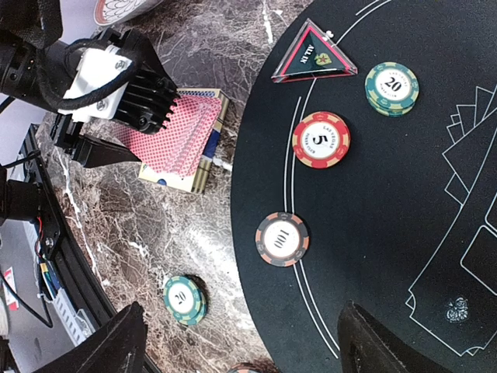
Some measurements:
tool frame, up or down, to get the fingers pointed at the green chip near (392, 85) Up
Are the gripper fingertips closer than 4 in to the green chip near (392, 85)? No
